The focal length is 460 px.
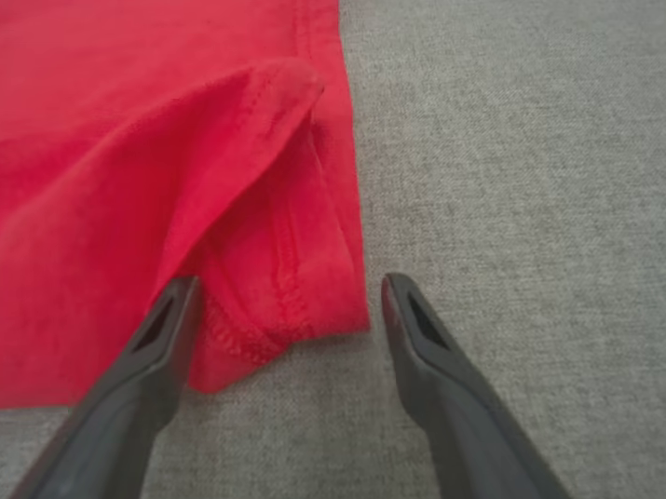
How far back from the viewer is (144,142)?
0.100 meters

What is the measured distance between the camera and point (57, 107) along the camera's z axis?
148 millimetres

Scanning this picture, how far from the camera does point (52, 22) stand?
18.9 cm

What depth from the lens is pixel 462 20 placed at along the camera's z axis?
0.176m

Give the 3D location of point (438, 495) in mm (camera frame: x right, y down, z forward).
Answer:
(20, 47, 88)

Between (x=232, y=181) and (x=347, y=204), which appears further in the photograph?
(x=347, y=204)

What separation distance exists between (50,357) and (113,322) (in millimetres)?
15

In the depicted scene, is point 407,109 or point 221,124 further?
point 407,109

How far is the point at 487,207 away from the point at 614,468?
0.065m

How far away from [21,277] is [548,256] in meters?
0.123

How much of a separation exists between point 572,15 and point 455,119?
0.080 m

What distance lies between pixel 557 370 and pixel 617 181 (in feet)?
0.197

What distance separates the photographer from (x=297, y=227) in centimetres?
10.6

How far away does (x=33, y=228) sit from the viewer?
0.322 ft

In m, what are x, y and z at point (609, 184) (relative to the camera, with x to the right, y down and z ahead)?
(0.075, -0.018, 0.127)

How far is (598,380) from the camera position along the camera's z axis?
10.0cm

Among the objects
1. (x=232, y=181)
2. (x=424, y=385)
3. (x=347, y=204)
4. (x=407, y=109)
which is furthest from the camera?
(x=407, y=109)

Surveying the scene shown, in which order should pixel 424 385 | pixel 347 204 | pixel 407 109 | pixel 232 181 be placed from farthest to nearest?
pixel 407 109, pixel 347 204, pixel 232 181, pixel 424 385

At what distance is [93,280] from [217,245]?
2.8 cm

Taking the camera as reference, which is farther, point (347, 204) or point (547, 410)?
point (347, 204)

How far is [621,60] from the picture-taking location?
0.158 metres

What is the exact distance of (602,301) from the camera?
109 mm

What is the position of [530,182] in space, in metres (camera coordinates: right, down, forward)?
(0.054, -0.019, 0.129)
